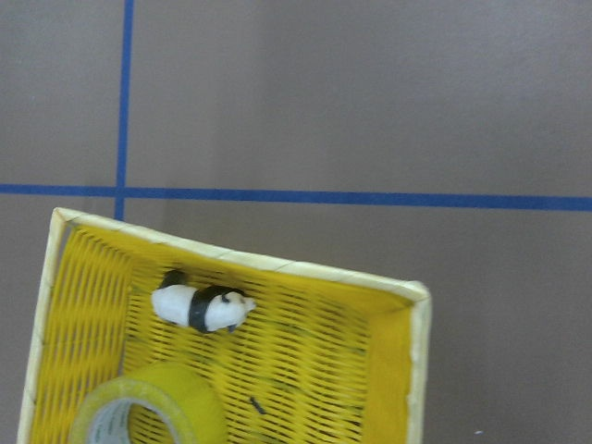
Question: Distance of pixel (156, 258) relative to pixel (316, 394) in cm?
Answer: 17.6 cm.

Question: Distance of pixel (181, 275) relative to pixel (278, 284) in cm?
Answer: 8.8 cm.

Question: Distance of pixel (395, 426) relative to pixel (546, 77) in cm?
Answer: 26.9 cm.

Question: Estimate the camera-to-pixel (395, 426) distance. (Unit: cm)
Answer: 26.9 cm.

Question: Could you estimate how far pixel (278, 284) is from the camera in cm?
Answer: 34.3 cm.

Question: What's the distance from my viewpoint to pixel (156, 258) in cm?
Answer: 37.2 cm.

